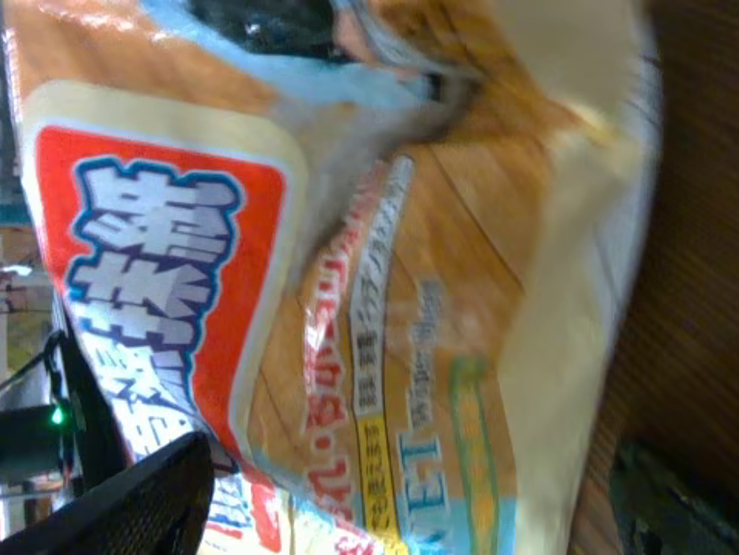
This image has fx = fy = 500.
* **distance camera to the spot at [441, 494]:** 9 centimeters
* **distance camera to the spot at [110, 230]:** 9 centimeters
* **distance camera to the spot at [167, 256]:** 9 centimeters
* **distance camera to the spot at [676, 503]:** 6 centimeters
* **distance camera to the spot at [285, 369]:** 9 centimeters
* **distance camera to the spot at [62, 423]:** 46 centimeters
